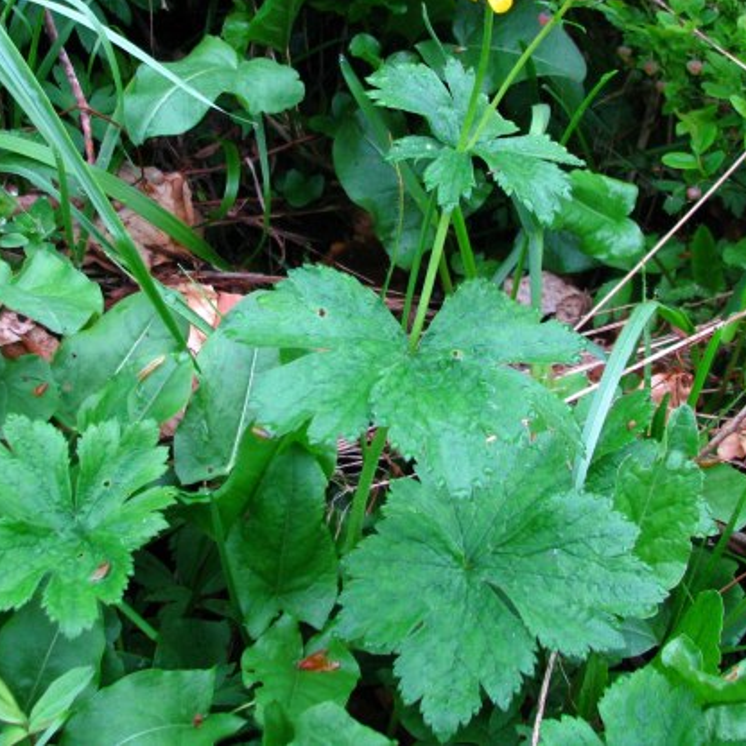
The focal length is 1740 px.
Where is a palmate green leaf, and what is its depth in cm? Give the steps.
Location: (406, 382)
Edge pixels: (223, 329), (567, 411)
Apparent size = √((567 - 223)² + (411 - 329)²) = 354 px
Physical size ≈ 9.4 cm
Depth = focal length · physical size / apparent size = 1740 · 9.4 / 354 = 46.2 cm
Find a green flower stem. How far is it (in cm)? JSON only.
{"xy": [517, 70], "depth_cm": 45.2}
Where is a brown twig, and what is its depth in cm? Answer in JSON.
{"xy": [47, 15], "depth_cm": 66.6}
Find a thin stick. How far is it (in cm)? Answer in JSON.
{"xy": [712, 185], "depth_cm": 66.6}
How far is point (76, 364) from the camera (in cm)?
56.4
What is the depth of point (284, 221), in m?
0.73
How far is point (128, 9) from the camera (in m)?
0.72
